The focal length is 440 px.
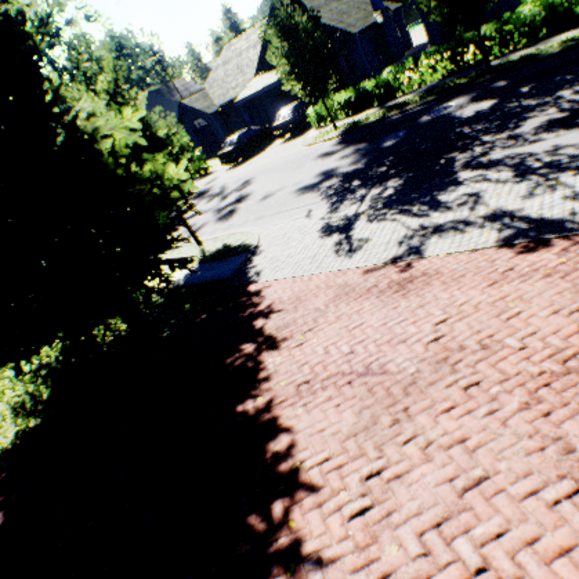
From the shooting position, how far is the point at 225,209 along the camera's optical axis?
20.5 m

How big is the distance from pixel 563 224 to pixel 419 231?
116 inches

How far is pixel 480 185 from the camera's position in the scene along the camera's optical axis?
9588 mm

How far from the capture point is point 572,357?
15.1 feet

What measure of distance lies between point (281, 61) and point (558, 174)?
52.9 ft

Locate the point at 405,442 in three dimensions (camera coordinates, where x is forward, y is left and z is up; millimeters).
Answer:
(4715, -1261, -1634)

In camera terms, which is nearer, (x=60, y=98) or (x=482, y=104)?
(x=60, y=98)

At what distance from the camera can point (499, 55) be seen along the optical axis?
63.1 feet

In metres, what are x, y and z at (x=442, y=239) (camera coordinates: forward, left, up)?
(8.61, -3.12, 1.01)

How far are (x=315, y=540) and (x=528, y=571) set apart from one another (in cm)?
186

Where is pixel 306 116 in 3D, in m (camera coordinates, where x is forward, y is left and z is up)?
(28.58, -1.18, 11.40)

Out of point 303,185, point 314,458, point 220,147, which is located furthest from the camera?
point 220,147

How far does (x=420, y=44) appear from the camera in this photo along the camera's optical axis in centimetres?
3665

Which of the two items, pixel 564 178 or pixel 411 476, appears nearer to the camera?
pixel 411 476

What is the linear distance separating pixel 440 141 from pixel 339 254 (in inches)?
243

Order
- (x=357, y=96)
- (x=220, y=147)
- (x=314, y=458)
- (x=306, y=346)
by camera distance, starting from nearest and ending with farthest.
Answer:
(x=314, y=458)
(x=306, y=346)
(x=357, y=96)
(x=220, y=147)

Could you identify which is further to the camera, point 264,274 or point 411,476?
point 264,274

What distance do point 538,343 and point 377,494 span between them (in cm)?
259

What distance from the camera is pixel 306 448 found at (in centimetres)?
538

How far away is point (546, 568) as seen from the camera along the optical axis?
309 cm

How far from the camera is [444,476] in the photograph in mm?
4140

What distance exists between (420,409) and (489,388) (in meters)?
0.81

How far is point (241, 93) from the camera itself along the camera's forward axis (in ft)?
127
